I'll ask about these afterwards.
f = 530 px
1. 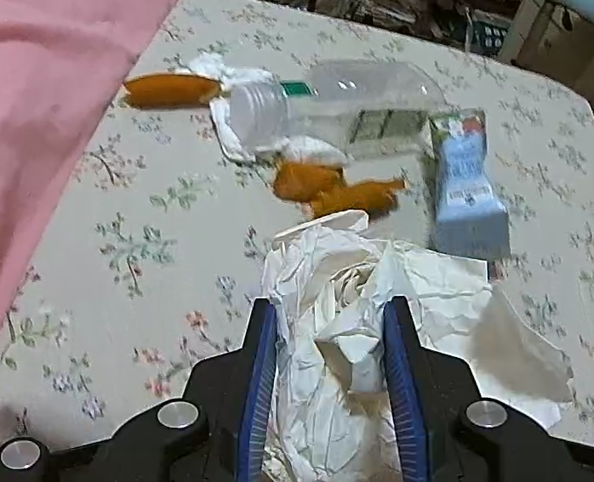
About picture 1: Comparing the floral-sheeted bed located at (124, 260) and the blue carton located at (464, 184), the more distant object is the blue carton.
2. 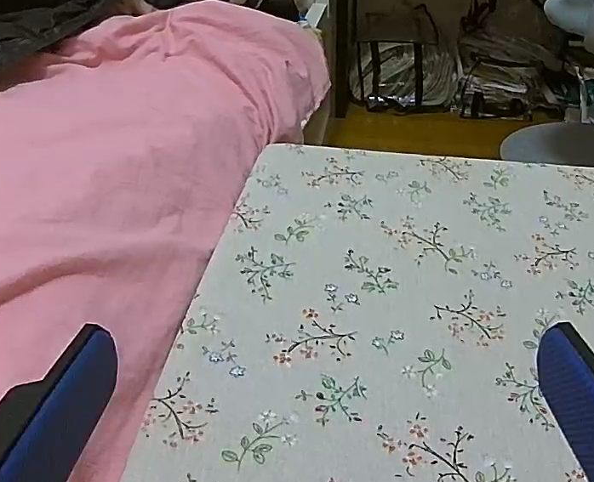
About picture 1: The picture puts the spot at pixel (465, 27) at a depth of 155.1 cm.
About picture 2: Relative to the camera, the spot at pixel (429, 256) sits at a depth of 41.5 cm.
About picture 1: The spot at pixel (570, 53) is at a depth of 106.0 cm.
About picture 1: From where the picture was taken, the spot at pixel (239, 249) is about 29.7 cm away.
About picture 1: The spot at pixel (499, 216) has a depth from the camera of 29.6 cm.
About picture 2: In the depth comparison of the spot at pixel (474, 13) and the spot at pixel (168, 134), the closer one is the spot at pixel (168, 134).
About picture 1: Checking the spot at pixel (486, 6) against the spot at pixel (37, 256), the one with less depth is the spot at pixel (37, 256).
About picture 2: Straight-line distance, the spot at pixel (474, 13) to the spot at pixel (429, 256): 138.4 cm.
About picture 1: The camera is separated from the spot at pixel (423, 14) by 156.4 cm.
